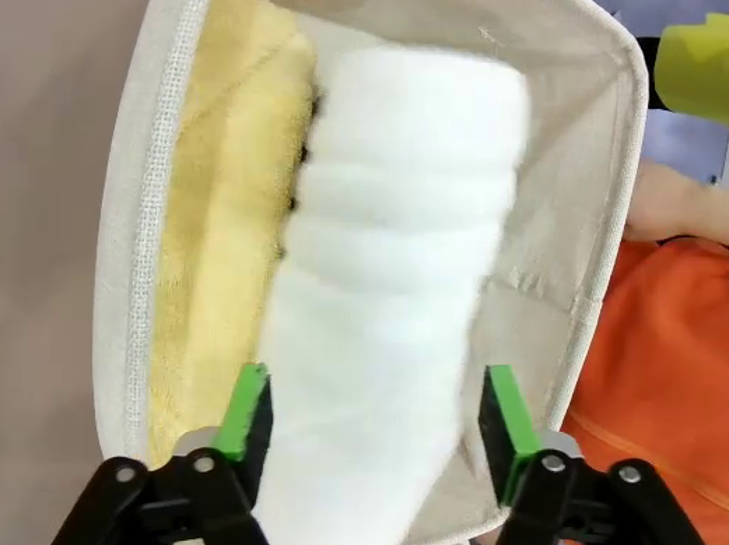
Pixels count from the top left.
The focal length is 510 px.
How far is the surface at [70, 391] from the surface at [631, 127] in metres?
As the crow flies, the surface at [70, 391] to the surface at [631, 127] is 0.346 m.
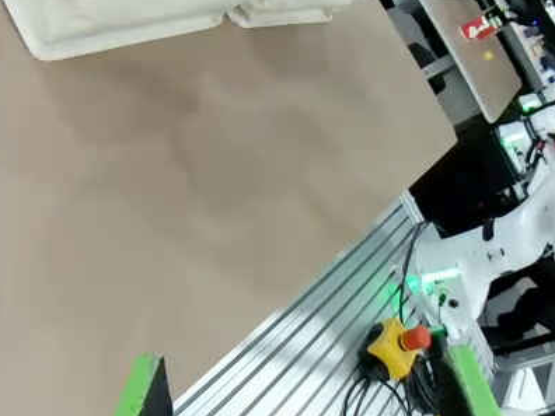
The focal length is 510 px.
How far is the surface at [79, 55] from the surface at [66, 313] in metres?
As the crow flies, the surface at [79, 55] to the surface at [66, 313] is 0.245 m.
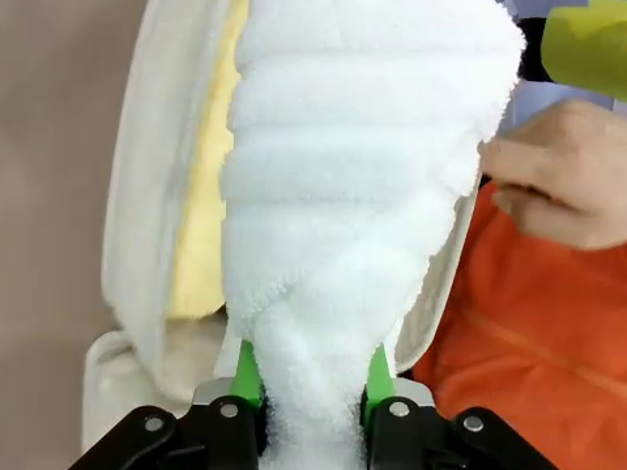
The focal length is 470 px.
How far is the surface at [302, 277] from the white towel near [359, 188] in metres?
As the crow flies, the surface at [302, 277] to the white towel near [359, 188] is 0.025 m.
